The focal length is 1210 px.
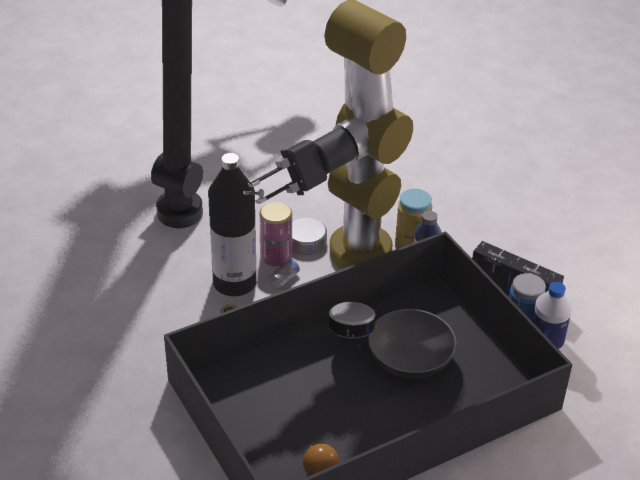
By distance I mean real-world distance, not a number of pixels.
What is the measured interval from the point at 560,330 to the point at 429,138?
2.329ft

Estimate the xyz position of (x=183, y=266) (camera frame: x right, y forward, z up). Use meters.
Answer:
(-0.277, 2.451, -0.054)

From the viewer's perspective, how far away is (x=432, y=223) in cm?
237.0

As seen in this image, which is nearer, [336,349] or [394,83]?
[336,349]

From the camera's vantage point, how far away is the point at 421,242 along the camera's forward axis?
2.340 metres

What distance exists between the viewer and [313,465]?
2.016 metres

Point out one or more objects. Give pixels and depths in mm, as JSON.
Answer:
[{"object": "bottle", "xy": [553, 314], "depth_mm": 2215}, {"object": "can", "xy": [275, 233], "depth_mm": 2391}]

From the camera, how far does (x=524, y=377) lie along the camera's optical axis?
2238 millimetres

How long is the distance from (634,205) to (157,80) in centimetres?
117.2

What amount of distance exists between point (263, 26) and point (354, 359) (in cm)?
119.5

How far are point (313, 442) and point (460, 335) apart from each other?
1.268 feet

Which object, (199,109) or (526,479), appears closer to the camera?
(526,479)

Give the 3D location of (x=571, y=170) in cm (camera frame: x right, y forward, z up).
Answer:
(56.6, 271.3, 15.6)

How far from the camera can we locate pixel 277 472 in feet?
6.772

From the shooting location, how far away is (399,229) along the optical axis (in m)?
2.452

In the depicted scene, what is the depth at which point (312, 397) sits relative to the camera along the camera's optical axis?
2.192 m

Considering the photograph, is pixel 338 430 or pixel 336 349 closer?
pixel 338 430

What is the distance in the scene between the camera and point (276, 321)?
2.265 meters
